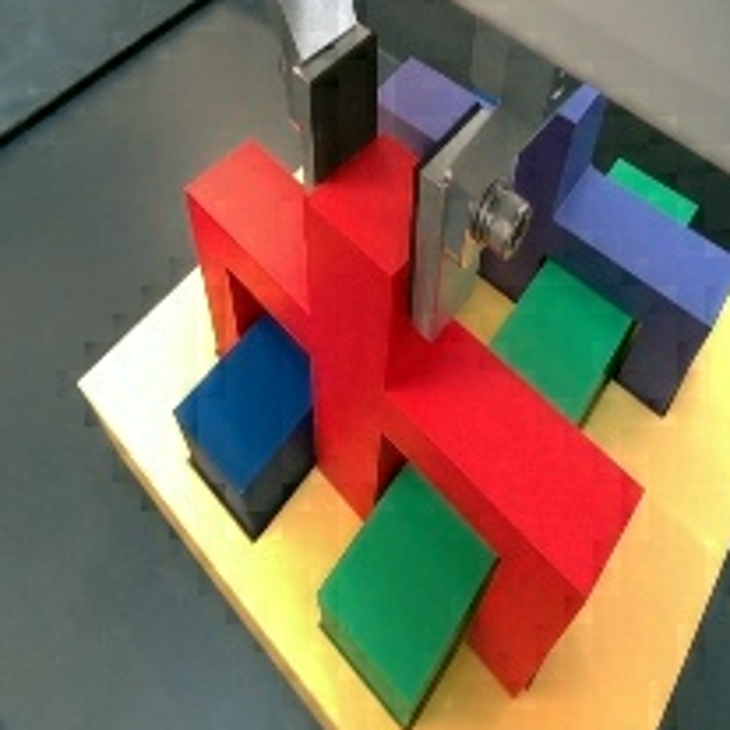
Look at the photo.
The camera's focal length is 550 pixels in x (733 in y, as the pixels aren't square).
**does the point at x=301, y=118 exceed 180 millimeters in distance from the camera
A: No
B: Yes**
A

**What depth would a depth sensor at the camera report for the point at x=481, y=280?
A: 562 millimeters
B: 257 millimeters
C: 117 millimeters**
B

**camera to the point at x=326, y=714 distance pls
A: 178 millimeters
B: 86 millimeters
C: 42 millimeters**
A

